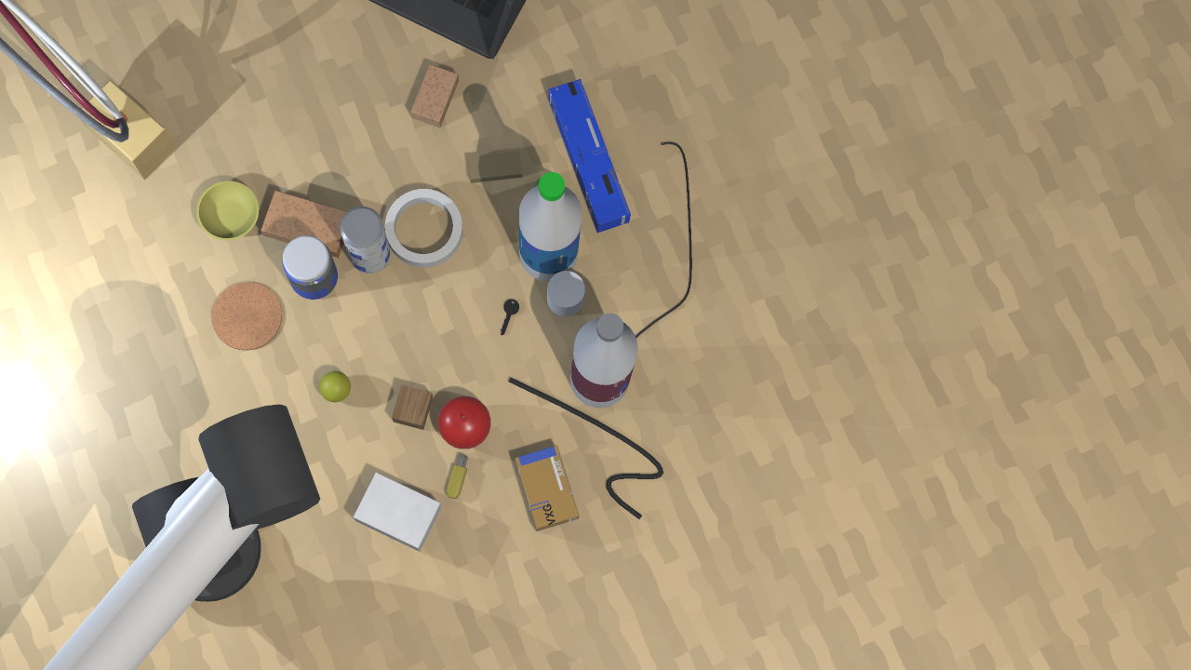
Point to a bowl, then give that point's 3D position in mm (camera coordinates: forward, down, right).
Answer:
[227, 210], at (2468, -161, -478)

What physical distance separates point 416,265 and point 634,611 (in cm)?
52.4

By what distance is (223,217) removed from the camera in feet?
8.09

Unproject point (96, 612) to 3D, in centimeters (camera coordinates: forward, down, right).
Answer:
(200.1, 29.3, -52.6)

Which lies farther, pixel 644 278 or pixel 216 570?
pixel 644 278

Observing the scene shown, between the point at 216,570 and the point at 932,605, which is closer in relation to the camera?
the point at 216,570

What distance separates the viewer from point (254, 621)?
235.7 centimetres

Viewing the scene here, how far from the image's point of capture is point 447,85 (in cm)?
249.4

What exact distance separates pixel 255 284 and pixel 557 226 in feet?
1.44

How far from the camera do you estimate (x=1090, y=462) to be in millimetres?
2440

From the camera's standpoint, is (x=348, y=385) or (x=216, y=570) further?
(x=348, y=385)

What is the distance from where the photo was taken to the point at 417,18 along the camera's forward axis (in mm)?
2528

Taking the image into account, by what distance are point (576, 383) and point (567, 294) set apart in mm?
122

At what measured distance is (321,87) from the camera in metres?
2.51

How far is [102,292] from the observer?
8.010ft

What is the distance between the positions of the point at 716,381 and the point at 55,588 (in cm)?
86.9

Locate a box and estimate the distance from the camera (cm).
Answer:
(434, 96), 249.0 cm

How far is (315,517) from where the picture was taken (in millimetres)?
2388

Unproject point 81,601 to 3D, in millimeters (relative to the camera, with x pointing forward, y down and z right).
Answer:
(2354, 330, -637)
